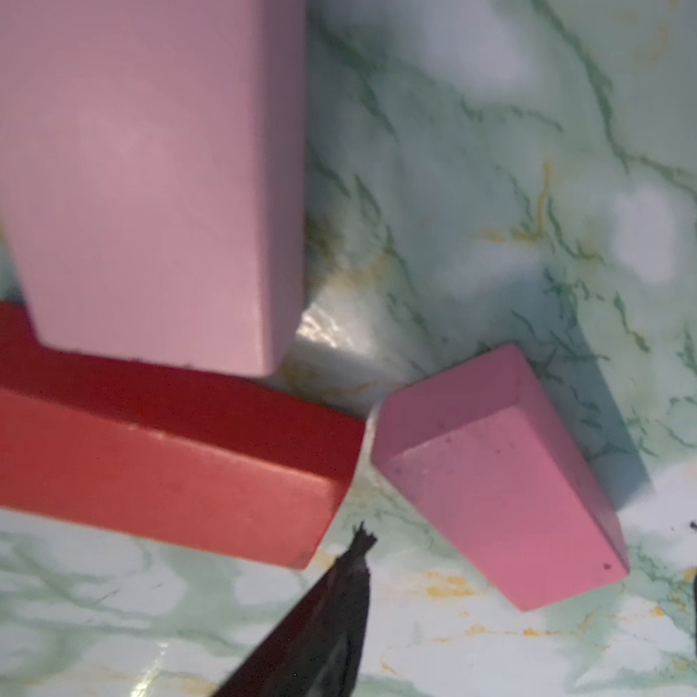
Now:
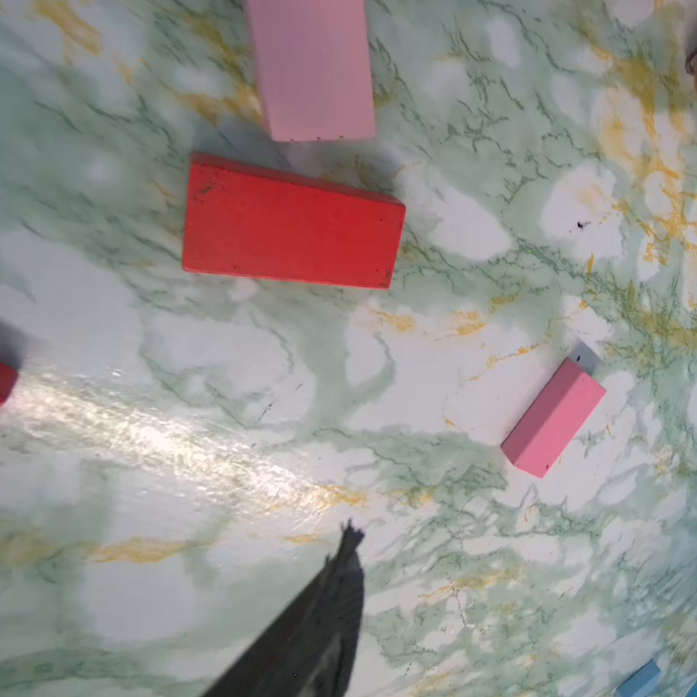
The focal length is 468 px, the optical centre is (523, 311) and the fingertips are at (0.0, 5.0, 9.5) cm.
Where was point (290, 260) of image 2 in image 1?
[114, 511]
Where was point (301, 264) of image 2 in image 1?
[133, 518]
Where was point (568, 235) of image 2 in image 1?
[666, 532]
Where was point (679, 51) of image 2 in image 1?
out of view
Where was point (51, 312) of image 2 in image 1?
out of view
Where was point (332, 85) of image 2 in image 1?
[166, 294]
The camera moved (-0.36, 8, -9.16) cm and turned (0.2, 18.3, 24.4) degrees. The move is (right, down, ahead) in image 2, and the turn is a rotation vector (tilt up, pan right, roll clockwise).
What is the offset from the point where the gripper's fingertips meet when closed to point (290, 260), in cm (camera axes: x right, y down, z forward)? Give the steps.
Same point in image 1: (114, 511)
Lens distortion: small
With the camera's turn undone = (114, 511) rotated by (-0.2, -18.3, -24.4) degrees = (-59, 847)
Shift in y = 847 - 260 = 587 px
Pixels from centre = 847 - 311 = 536 px
Depth = (focal length * move down - pixels from centre * move ahead) / shift = (468 * 8 - 536 * (-9.16)) / 587 = (3744 - (-4909.76)) / 587 = 8653.76 / 587 = 14.7 cm
Right of the camera = (x - centre x) * depth / focal length = (290 - 523) * 14.7 / 468 = -7.3 cm
Down from the camera = (y - centre y) * depth / focal length = (260 - 311) * 14.7 / 468 = -1.6 cm
From the fingertips = (right, down, depth) - fingertips = (-7.3, -1.6, 14.7) - (0.0, 5.0, 9.5) = (-7.3, -6.6, 5.2) cm
Between the fingers? no
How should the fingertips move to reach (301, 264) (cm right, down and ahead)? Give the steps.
Same point in image 1: (133, 518)
Lens distortion: small
With the camera's turn undone = (133, 518) rotated by (-0.2, -18.3, -24.4) degrees = (-21, 835)
Shift in y = 835 - 264 = 571 px
Pixels from centre = 835 - 311 = 524 px
Depth = (focal length * move down - pixels from centre * move ahead) / shift = (468 * 8 - 524 * (-9.16)) / 571 = (3744 - (-4799.84)) / 571 = 8543.84 / 571 = 15.0 cm
Right of the camera = (x - centre x) * depth / focal length = (301 - 523) * 15.0 / 468 = -7.1 cm
Down from the camera = (y - centre y) * depth / focal length = (264 - 311) * 15.0 / 468 = -1.5 cm
From the fingertips = (right, down, depth) - fingertips = (-7.1, -1.5, 15.0) - (0.0, 5.0, 9.5) = (-7.1, -6.5, 5.5) cm
Between the fingers? no
